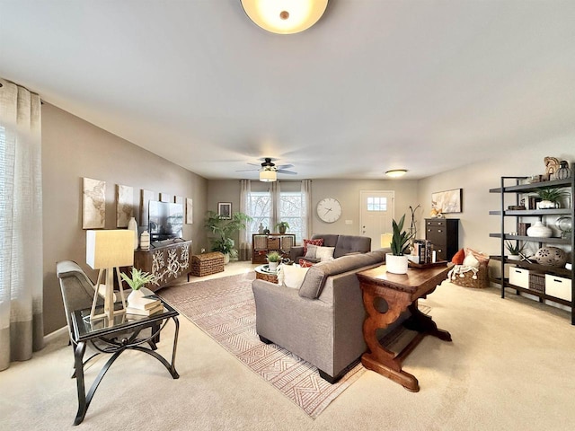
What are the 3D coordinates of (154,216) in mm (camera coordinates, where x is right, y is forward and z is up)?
(-2154, 3752, -22)

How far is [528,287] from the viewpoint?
11.0 feet

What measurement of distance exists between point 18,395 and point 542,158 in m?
6.39

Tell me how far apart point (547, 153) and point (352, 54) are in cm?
383

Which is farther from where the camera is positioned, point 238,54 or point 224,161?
point 224,161

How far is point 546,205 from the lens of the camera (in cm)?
322

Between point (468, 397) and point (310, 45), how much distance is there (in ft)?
8.72

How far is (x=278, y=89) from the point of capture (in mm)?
2059

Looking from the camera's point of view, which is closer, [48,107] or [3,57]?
[3,57]

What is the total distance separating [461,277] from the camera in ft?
14.1

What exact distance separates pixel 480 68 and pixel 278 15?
1.57 metres

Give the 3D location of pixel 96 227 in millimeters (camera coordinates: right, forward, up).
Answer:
(-2386, 2904, -152)

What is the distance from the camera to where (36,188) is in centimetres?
214

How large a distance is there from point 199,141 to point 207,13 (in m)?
2.34

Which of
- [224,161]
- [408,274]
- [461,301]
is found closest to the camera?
[408,274]

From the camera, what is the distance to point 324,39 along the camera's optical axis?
1.48m

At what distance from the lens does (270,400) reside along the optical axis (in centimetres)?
160

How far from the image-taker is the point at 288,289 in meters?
2.13

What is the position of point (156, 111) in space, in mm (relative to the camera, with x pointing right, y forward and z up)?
(-1399, 2486, 1110)

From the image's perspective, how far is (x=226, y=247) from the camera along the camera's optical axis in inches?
247

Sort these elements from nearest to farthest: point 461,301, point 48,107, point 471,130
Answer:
point 48,107 → point 471,130 → point 461,301

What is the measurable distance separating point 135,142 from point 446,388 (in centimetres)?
465

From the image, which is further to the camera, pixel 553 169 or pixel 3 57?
pixel 553 169
